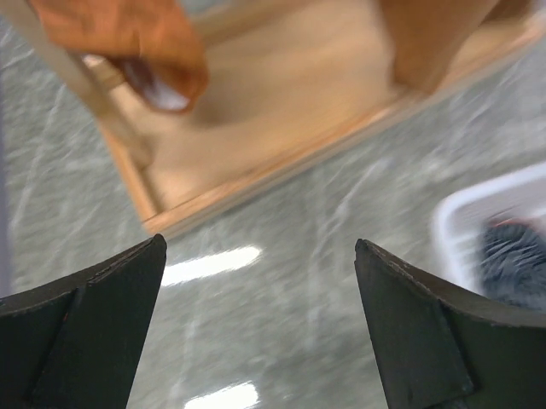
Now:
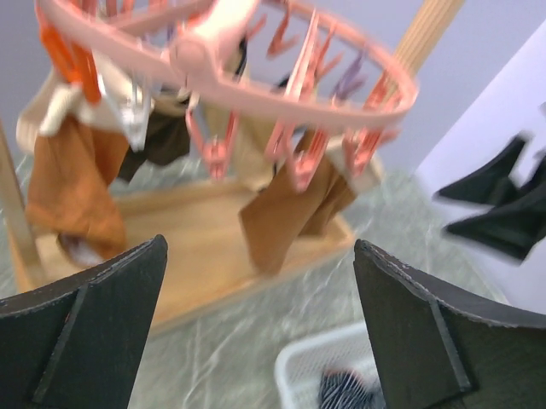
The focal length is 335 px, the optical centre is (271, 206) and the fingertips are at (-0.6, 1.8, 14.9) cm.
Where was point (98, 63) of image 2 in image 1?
out of view
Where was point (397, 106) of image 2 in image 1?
out of view
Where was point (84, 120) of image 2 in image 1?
out of view
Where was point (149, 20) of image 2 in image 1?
out of view
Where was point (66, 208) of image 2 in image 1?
[91, 7]
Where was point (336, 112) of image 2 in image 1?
out of view
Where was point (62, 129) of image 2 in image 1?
out of view
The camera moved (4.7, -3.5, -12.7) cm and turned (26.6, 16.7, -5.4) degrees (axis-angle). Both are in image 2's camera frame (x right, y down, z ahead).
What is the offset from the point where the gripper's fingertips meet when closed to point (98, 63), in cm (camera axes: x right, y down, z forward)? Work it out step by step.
Match in image 1: out of view, so can't triangulate
Depth: about 24.0 cm
Right of the camera: about -12.6 cm
Down from the camera: about -10.4 cm
From the fingertips = (right, down, depth) - fingertips = (-12.6, -10.4, 24.0) - (-0.6, 1.8, 14.9) = (-12.0, -12.2, 9.1) cm
Would the fingertips close on that exact spot? no
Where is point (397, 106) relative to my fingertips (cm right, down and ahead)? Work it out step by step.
Match in image 1: out of view, so can't triangulate
Depth: about 26.6 cm
Right of the camera: about 10.1 cm
Down from the camera: about -8.1 cm
From the fingertips = (right, down, depth) - fingertips = (10.1, -8.1, 26.6) - (-0.6, 1.8, 14.9) = (10.7, -9.9, 11.7) cm
Would the fingertips close on that exact spot? no
